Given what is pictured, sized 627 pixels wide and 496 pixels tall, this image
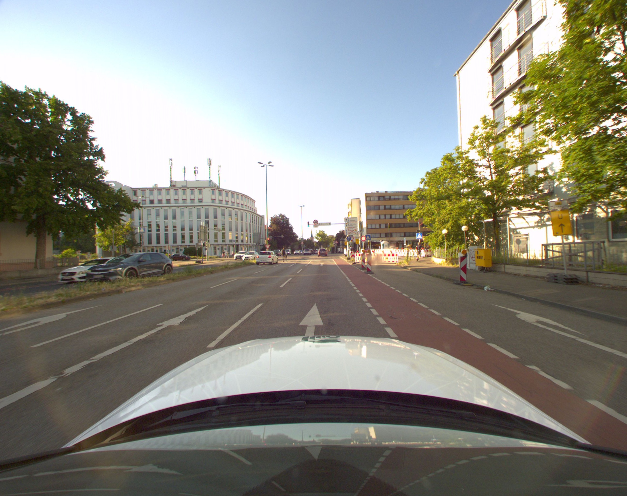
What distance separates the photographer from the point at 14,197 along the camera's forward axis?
17.0m

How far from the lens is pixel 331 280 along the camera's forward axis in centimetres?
1179

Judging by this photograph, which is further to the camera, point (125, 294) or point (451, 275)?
point (451, 275)

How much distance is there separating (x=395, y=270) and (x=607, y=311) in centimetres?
1111

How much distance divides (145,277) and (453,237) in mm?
22168

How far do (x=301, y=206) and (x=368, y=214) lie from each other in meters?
20.5

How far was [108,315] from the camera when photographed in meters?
5.85

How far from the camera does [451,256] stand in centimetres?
1913

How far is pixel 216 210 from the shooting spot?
7229 centimetres

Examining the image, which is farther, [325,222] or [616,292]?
[325,222]

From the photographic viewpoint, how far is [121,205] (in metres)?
24.3

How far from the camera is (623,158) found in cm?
635

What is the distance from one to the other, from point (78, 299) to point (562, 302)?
46.3 feet

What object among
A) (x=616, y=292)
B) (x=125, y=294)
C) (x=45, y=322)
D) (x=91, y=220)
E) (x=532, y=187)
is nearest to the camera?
(x=45, y=322)

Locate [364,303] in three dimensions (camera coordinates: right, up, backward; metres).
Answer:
(1.33, -1.58, -6.66)

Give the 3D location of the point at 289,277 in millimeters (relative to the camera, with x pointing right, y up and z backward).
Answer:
(-1582, -1708, -13217)

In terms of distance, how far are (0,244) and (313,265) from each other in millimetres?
26356

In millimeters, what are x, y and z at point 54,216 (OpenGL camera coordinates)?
(-20614, 2361, -18387)

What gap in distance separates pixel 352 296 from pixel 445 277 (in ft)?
22.6

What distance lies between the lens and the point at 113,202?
74.0 feet

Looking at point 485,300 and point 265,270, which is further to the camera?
point 265,270

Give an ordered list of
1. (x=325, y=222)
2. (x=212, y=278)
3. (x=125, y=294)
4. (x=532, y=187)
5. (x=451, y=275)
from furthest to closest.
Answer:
(x=325, y=222) > (x=532, y=187) > (x=212, y=278) > (x=451, y=275) > (x=125, y=294)

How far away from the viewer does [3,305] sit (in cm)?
608
